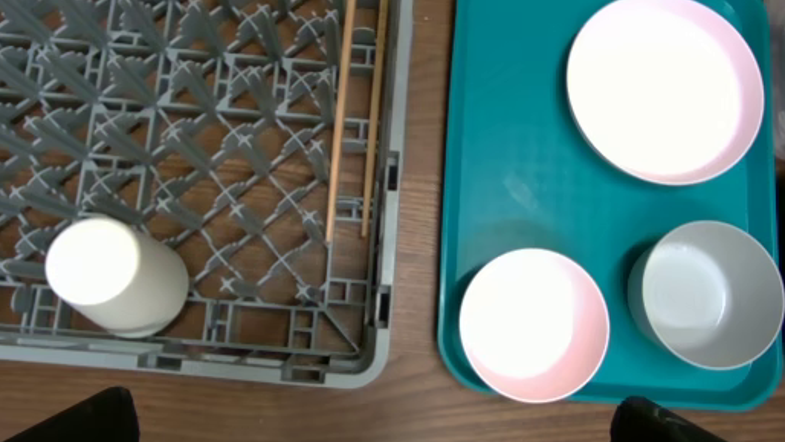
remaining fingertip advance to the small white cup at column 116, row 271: 192 millimetres
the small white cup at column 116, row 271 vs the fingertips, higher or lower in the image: higher
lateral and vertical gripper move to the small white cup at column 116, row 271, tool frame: left 159 millimetres, down 79 millimetres
